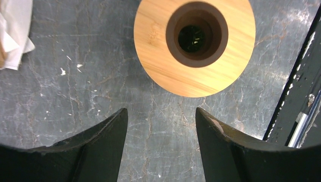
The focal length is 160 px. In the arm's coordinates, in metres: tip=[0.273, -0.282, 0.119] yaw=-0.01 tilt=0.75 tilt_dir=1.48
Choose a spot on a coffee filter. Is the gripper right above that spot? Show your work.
Coffee filter: pixel (13, 30)
Going straight down, the gripper lands at: (156, 94)
Offset right in the picture ≈ -0.183 m
Offset up in the picture ≈ 0.089 m
Picture right, in the arm's axes = (cos(yaw), sin(yaw)) = (cos(-0.01), sin(-0.01)) = (1.000, -0.010)
Picture up, in the arm's axes = (-sin(yaw), cos(yaw)) = (0.010, 1.000)
Move = offset right × picture right + offset up × picture up = -0.183 × (1.000, -0.010) + 0.089 × (0.010, 1.000) = (-0.182, 0.091) m
Goal = tip + move = (0.273, -0.282) + (-0.182, 0.091) = (0.091, -0.191) m
Length of the move = √((-0.182)² + 0.091²) = 0.203 m
Lined up (within 0.02 m)? 0.203 ≥ 0.02, so no
